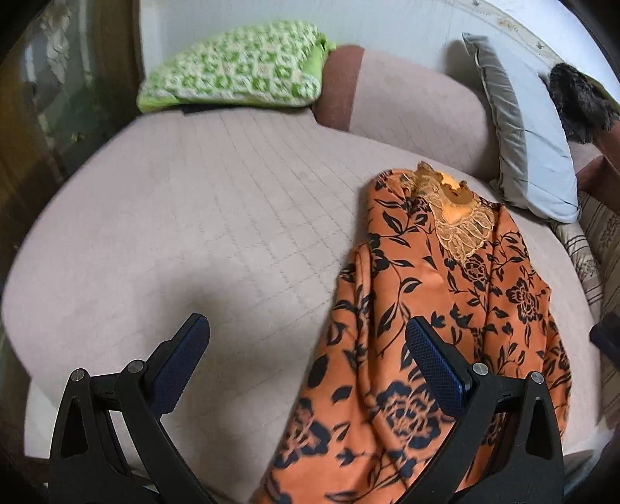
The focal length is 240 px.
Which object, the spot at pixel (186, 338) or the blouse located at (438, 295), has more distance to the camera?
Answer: The blouse located at (438, 295) is deeper.
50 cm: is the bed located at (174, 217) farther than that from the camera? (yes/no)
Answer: No
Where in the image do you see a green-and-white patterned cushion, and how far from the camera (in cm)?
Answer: (236, 70), 41.4 cm
